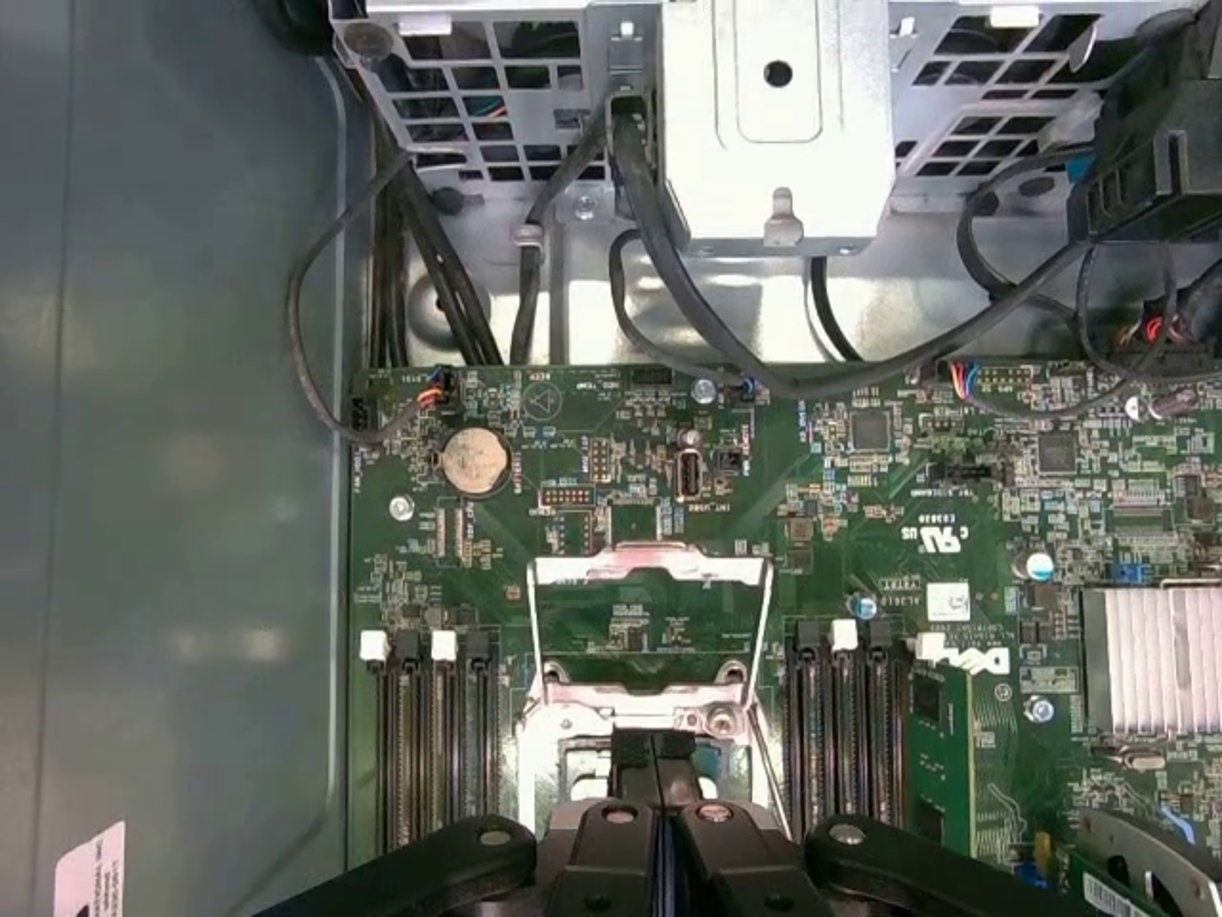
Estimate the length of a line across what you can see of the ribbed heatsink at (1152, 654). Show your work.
Real size ≈ 4.3 cm
Endpoints: (1152, 587), (1152, 736)
Size in the image = 736 − 587 = 149 px
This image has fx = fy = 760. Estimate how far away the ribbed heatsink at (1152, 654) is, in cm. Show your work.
Distance from the camera = focal length × real size ÷ size in the image = 760 × 4.3 ÷ 149 = 21.9 cm
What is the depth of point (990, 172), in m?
0.243
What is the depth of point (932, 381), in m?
0.236
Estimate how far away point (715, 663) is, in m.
0.231
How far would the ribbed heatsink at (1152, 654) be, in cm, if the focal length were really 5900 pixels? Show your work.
Distance from the camera = focal length × real size ÷ size in the image = 5900 × 4.3 ÷ 149 = 170.3 cm
